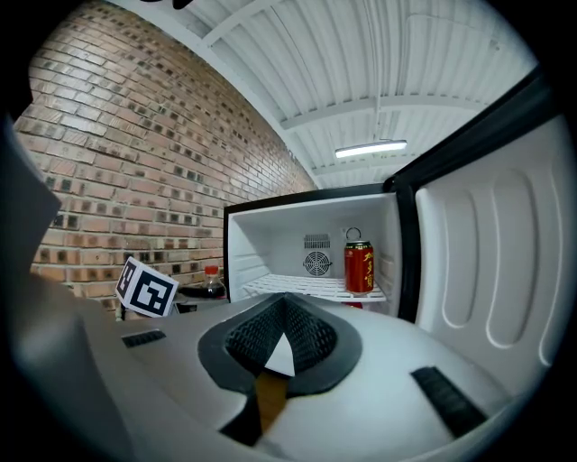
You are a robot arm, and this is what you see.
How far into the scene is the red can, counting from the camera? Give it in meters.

0.26 meters

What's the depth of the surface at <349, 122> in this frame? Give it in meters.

1.57 meters

